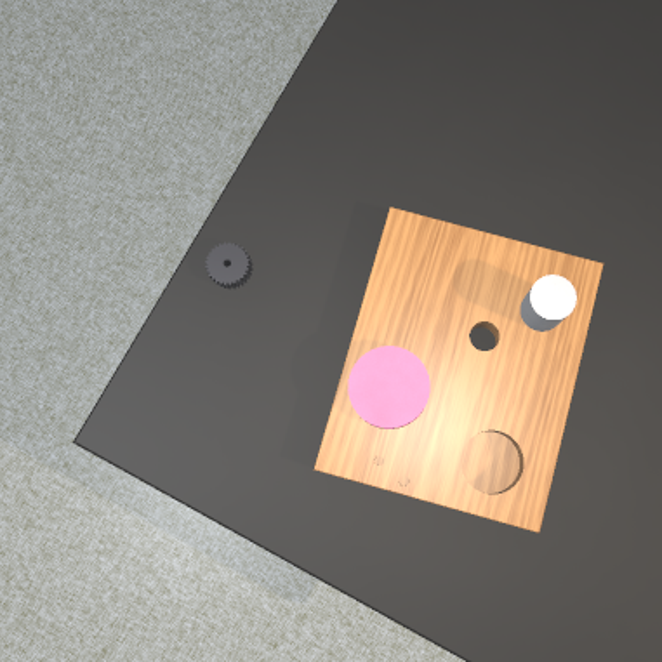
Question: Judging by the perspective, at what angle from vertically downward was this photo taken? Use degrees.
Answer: 11

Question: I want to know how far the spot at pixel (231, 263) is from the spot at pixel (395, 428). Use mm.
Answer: 160

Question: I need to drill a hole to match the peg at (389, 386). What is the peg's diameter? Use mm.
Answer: 53

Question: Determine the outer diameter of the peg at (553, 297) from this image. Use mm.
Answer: 29

